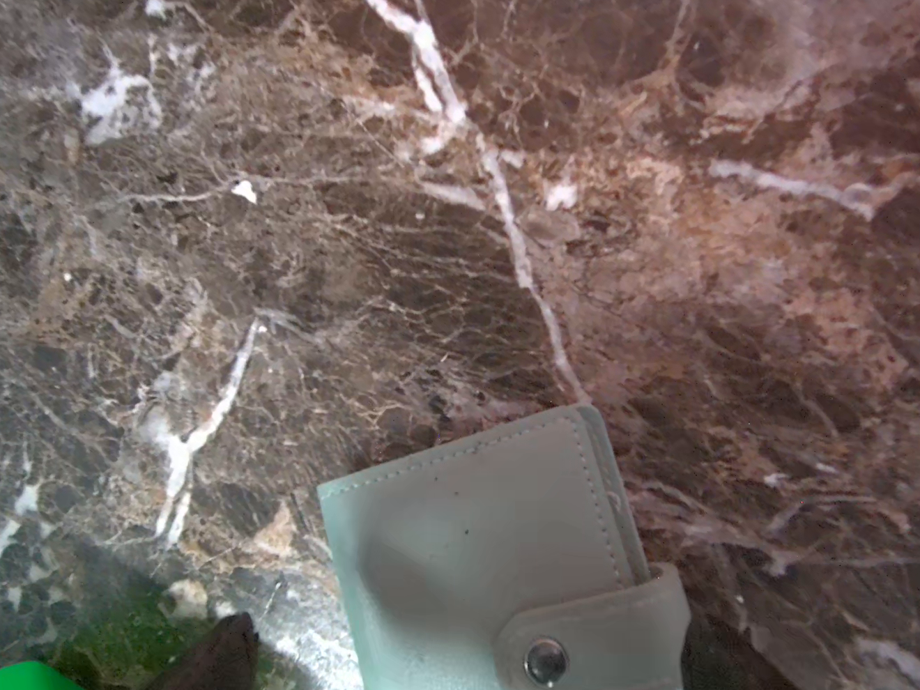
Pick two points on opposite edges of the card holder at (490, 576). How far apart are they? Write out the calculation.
Actual span ≈ 8.3 cm
Opposite edges: (358, 657), (679, 579)
Span in the image = sqrt((679 - 358)^2 + (657 - 579)^2) = 330 px
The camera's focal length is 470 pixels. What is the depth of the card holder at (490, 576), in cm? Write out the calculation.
Depth = focal length * actual span / span in the image = 470 * 8.3 / 330 = 11.8 cm
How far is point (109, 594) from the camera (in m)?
0.150
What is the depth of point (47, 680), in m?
0.142
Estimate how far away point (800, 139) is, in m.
0.126
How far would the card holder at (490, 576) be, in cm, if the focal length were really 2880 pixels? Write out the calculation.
Depth = focal length * actual span / span in the image = 2880 * 8.3 / 330 = 72.4 cm
